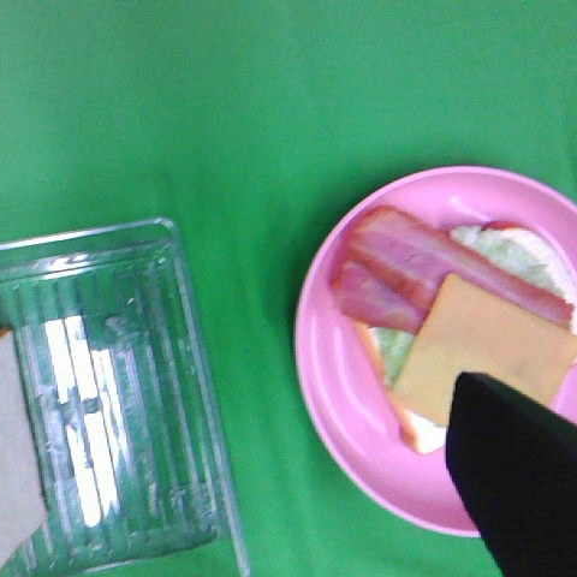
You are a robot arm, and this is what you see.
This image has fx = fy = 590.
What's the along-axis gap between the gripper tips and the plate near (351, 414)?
19.5 cm
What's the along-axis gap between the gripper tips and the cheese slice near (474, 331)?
19.9 cm
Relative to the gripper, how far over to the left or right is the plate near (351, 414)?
right: 8.7 cm
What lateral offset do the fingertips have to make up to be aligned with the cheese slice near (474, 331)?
right: 15.3 cm
